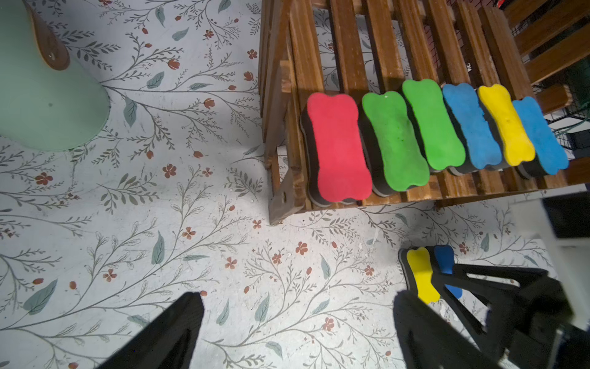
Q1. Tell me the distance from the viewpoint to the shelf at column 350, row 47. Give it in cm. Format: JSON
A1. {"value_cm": 18.2}

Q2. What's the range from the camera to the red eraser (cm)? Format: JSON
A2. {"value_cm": 13.1}

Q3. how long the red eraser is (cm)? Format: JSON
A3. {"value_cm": 6.5}

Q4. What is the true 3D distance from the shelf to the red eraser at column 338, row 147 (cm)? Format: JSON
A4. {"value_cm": 10.6}

